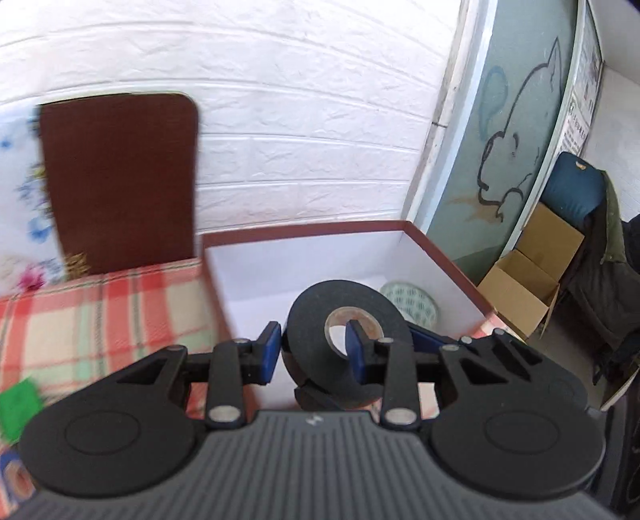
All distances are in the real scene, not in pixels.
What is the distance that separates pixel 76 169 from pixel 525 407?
0.423m

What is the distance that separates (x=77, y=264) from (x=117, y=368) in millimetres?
181

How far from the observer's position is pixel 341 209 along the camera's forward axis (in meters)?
0.586

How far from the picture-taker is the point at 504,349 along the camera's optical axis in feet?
0.522

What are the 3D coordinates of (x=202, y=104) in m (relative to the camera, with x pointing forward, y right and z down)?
(0.336, -0.142, -0.200)

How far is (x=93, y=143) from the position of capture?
26.4 centimetres

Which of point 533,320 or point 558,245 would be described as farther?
point 558,245

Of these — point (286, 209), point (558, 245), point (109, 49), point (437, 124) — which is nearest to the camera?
point (109, 49)

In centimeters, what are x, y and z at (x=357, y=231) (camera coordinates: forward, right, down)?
(37.7, 5.8, -3.3)

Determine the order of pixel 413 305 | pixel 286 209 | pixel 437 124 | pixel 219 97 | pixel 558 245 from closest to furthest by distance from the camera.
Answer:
pixel 219 97
pixel 413 305
pixel 286 209
pixel 437 124
pixel 558 245

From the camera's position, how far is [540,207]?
1147 millimetres

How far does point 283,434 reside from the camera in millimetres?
54

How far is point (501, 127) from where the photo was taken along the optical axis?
0.702 meters

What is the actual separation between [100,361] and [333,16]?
547mm

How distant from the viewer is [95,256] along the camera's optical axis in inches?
13.26

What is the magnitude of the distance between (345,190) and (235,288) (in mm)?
316

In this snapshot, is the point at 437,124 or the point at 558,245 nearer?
the point at 437,124

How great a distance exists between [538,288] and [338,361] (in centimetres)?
150.6

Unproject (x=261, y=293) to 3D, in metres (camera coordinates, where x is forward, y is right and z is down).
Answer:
(0.368, -0.063, 0.044)

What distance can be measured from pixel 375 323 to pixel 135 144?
331 mm

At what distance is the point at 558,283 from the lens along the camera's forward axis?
109.8cm

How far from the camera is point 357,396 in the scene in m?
0.144
